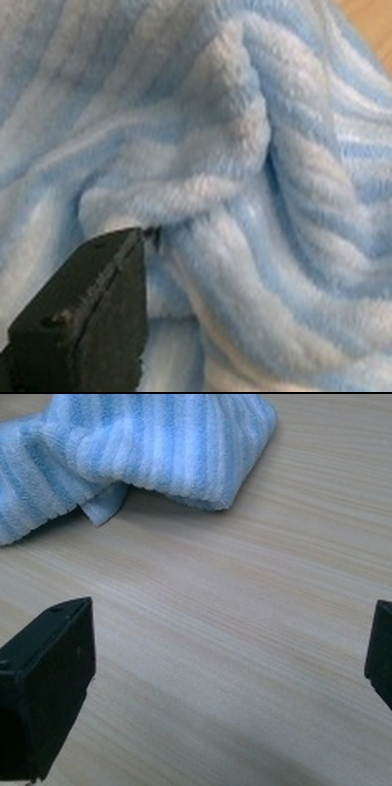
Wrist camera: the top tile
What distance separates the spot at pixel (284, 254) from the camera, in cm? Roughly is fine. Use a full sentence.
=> The estimated depth of the spot at pixel (284, 254) from the camera is 16 cm.
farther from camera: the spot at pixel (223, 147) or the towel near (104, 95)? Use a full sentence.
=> Of the spot at pixel (223, 147) and the towel near (104, 95), the camera is farther from the towel near (104, 95).
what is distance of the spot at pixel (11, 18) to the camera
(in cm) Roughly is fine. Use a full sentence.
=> The camera sees the spot at pixel (11, 18) at a depth of 19 cm.
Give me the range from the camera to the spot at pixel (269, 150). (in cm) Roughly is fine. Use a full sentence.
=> In camera coordinates, the spot at pixel (269, 150) has a depth of 16 cm.
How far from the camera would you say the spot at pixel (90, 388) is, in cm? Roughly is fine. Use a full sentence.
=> In camera coordinates, the spot at pixel (90, 388) has a depth of 7 cm.
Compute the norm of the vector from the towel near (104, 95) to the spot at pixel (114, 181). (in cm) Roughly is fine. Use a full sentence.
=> The vector from the towel near (104, 95) to the spot at pixel (114, 181) has a length of 3 cm.
